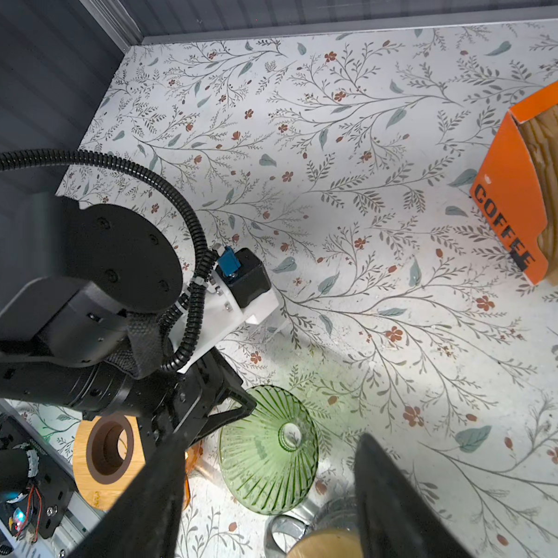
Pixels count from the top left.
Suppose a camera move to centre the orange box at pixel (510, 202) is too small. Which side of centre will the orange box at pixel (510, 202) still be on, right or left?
Right
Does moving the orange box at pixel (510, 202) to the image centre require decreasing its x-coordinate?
Yes
